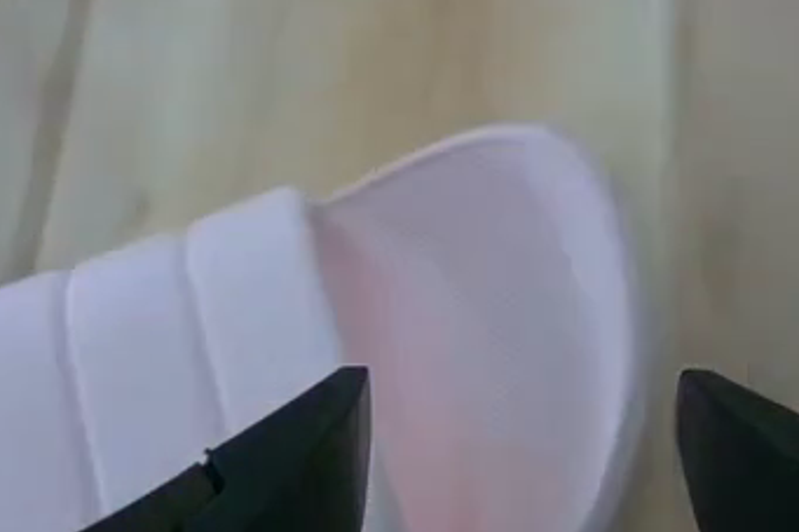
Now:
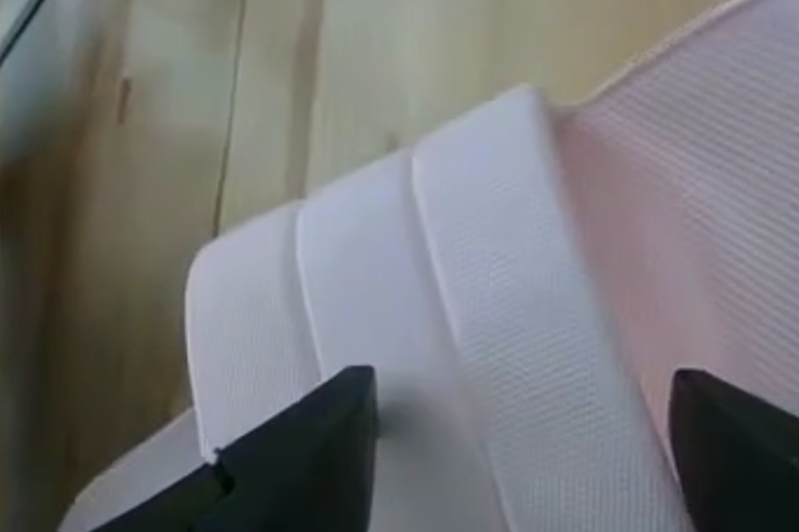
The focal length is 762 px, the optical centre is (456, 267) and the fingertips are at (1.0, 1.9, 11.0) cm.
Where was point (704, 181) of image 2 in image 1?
[424, 281]
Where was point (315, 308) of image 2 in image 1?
[85, 376]
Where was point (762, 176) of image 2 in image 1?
[466, 284]
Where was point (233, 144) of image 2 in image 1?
out of view
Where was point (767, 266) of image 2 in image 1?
[466, 356]
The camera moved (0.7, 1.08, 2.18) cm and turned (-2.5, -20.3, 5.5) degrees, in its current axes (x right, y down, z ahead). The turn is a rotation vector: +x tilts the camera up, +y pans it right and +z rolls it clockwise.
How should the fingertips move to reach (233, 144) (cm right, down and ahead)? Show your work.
Match in image 1: out of view, so can't triangulate
Depth by eye ≈ 25.6 cm
Right of the camera = (x - centre x) · depth / focal length = (233 - 456) · 25.6 / 762 = -7.5 cm
Down from the camera = (y - centre y) · depth / focal length = (144 - 267) · 25.6 / 762 = -4.1 cm
From the fingertips = (right, down, depth) - fingertips = (-7.5, -4.1, 25.6) - (1.0, 1.9, 11.0) = (-8.5, -6.0, 14.6) cm
Would the fingertips close on that exact spot? no
